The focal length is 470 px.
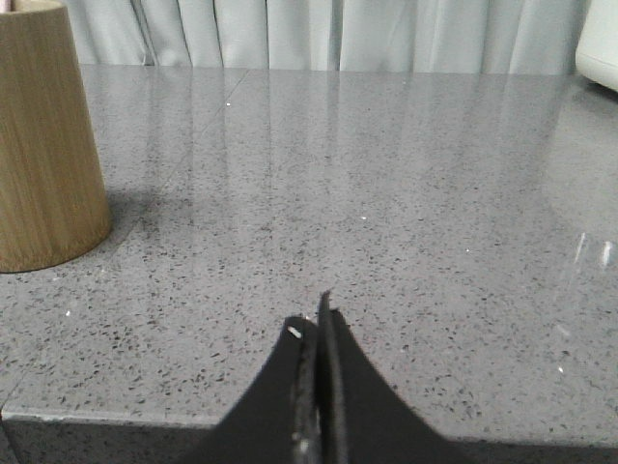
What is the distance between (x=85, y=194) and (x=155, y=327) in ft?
0.310

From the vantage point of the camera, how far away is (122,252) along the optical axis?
279mm

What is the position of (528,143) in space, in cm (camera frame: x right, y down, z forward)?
(21.1, -7.3, 45.4)

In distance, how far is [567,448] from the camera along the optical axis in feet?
0.573

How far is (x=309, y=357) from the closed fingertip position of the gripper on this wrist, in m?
0.025

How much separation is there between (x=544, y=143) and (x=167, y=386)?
408 mm

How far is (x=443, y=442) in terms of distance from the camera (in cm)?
6.5

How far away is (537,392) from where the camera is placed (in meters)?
0.194

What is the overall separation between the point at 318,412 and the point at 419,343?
5.03 inches

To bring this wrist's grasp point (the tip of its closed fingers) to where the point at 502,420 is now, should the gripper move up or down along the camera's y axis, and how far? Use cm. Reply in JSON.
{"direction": "down", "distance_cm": 4.4}

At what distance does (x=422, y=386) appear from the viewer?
196 mm

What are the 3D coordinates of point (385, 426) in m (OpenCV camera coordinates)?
(0.011, 0.030, 0.069)

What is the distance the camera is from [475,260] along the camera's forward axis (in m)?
0.277

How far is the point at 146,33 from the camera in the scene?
718 millimetres

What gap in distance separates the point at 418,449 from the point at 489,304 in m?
0.195

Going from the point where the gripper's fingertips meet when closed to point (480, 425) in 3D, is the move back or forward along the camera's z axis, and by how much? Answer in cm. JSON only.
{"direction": "forward", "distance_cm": 6.4}

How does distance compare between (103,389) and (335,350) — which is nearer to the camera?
(335,350)

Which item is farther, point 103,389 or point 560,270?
point 560,270

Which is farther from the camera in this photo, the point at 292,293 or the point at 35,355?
the point at 292,293

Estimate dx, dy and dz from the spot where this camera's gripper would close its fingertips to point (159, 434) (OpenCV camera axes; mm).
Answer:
(-58, 49, 65)

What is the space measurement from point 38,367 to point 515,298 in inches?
8.91

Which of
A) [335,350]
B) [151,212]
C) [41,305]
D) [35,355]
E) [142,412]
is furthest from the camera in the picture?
[151,212]

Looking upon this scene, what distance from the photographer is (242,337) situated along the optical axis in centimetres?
21.9

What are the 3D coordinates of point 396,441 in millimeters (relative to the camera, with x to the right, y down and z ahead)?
(12, 30, 65)

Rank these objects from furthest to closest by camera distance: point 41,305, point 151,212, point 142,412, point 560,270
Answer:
point 151,212 → point 560,270 → point 41,305 → point 142,412

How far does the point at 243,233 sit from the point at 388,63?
1.722 ft

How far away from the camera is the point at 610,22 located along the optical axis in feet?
1.883
